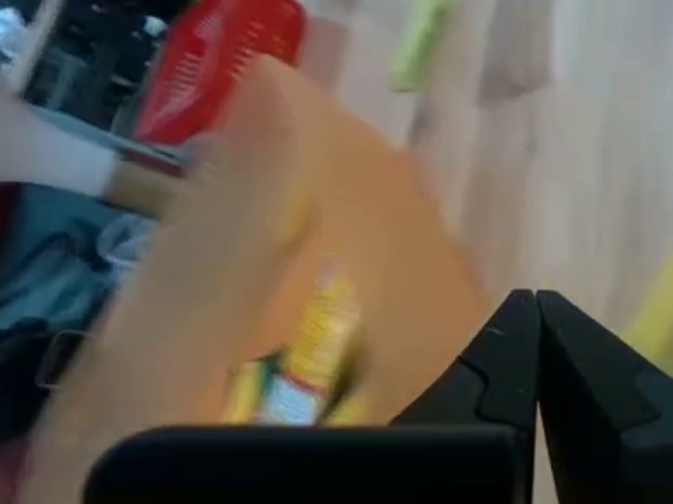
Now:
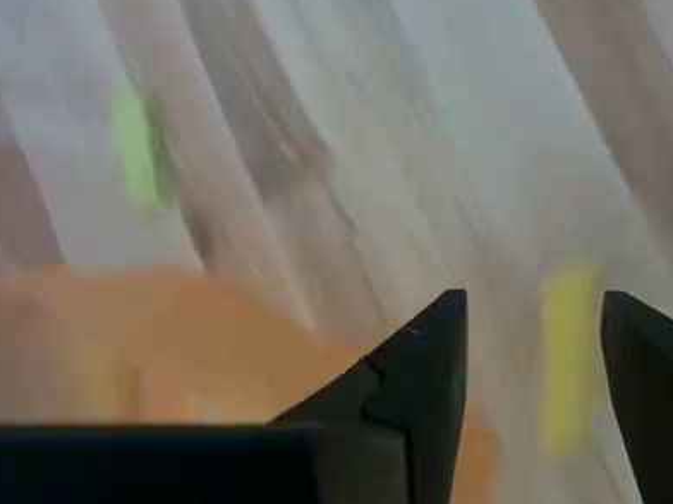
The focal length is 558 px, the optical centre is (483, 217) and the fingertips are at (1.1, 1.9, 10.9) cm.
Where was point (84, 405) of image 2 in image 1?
[277, 216]
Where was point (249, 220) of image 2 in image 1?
[459, 118]
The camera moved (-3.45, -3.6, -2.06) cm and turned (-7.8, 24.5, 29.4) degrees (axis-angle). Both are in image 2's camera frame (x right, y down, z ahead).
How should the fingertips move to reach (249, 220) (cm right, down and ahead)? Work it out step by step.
Same point in image 1: (459, 118)
Lens distortion: small
Corrected for the turn = (459, 118) rotated by (7.8, -24.5, -29.4) degrees = (126, 117)
Disparity in x = 126 - 249 = -123 px
Pixels from centre = 126 - 483 = -357 px
Depth = (focal length × move right - pixels from centre × move ahead) / disparity = (558 × (-3.45) - (-357) × (-2.06)) / (-123) = (-1925.1 - 735.42) / (-123) = -2660.52 / (-123) = 21.6 cm
Right of the camera = (x - centre x) × depth / focal length = (249 - 483) × 21.6 / 558 = -9.1 cm
Down from the camera = (y - centre y) × depth / focal length = (220 - 217) × 21.6 / 558 = 0.1 cm
Offset = (right, down, depth) - fingertips = (-9.1, 0.1, 21.6) - (1.1, 1.9, 10.9) = (-10.2, -1.8, 10.7) cm
If I closed now, would that point be between the fingertips? no
